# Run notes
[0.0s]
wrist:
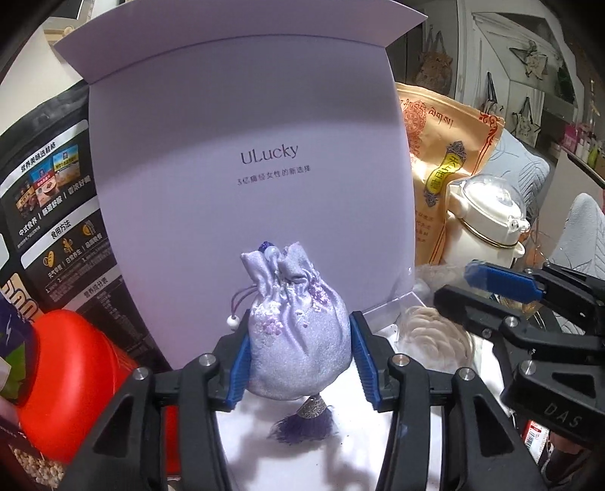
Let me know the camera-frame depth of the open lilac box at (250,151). About 0.121 m.
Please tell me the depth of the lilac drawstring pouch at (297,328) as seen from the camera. About 0.089 m.
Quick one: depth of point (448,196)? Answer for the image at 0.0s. About 0.169 m.
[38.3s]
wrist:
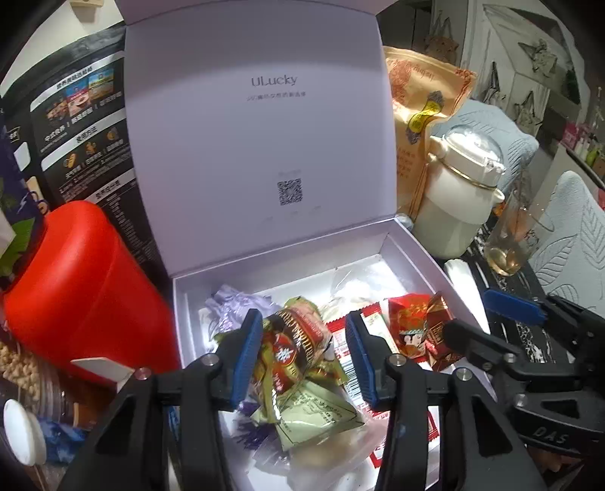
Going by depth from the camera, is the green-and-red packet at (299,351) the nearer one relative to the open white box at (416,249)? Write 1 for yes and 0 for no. 1
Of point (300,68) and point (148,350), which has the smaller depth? Point (148,350).
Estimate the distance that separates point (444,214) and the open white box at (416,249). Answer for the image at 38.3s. About 0.059 m.
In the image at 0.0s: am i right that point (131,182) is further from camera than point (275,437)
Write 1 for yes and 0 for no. 0
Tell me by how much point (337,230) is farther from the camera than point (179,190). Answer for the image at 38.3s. About 0.062 m.
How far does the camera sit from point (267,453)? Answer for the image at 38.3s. About 0.130 m.
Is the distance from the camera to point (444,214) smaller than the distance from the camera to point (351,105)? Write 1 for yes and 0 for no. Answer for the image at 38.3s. 0
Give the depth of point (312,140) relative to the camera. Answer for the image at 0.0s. About 0.131 m.
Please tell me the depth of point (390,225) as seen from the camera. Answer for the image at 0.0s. About 0.169 m.
